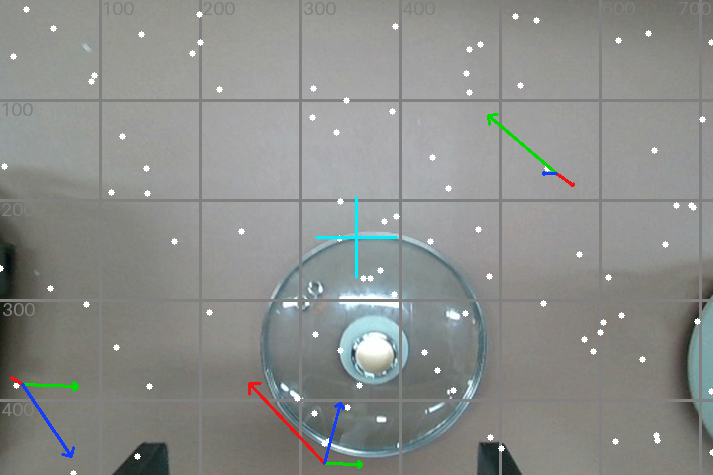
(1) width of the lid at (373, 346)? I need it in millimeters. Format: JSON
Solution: {"value_mm": 240}
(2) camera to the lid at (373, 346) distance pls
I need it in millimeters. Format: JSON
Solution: {"value_mm": 556}
